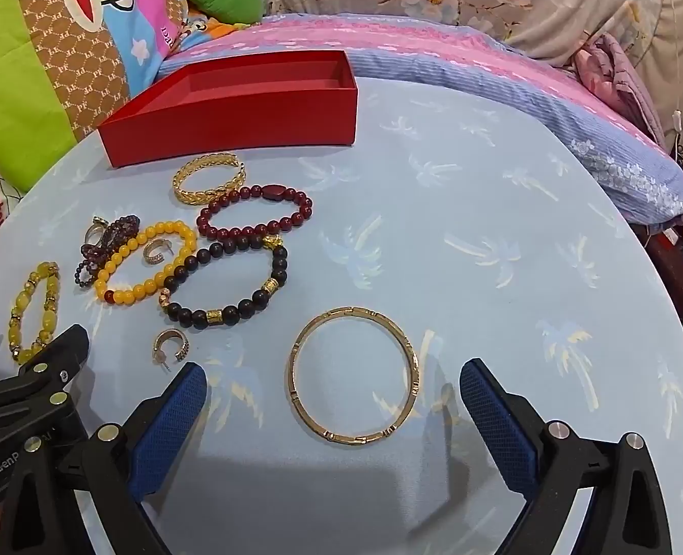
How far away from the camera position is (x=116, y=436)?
0.194 feet

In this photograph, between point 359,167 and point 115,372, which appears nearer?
point 115,372

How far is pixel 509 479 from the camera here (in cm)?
6.6

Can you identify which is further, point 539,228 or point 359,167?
point 359,167

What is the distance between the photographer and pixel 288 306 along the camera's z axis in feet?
0.487

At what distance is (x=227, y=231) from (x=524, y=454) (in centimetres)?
17.4

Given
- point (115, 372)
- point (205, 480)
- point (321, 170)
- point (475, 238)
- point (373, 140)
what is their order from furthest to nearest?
point (373, 140) → point (321, 170) → point (475, 238) → point (115, 372) → point (205, 480)

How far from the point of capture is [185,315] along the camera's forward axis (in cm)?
13.6

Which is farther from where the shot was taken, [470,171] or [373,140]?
[373,140]

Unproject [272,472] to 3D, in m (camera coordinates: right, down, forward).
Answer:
(-0.025, 0.073, 0.100)

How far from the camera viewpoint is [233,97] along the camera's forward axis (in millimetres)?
206

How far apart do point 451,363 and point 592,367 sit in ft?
0.288

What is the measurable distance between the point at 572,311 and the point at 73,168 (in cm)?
48.0

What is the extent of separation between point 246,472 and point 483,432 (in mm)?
87

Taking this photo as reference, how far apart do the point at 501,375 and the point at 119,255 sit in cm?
22.2

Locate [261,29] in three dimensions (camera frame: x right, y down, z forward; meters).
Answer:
(-0.226, -0.723, 0.685)

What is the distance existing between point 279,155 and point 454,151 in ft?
0.509

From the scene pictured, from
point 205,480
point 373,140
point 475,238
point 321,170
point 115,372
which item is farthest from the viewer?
point 373,140

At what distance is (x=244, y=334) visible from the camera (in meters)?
0.138

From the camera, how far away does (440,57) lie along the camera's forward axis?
1.550 ft

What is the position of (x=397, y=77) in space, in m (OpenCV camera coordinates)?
(0.094, -0.329, 0.439)

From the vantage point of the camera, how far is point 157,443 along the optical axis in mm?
69

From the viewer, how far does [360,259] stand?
16.8 centimetres
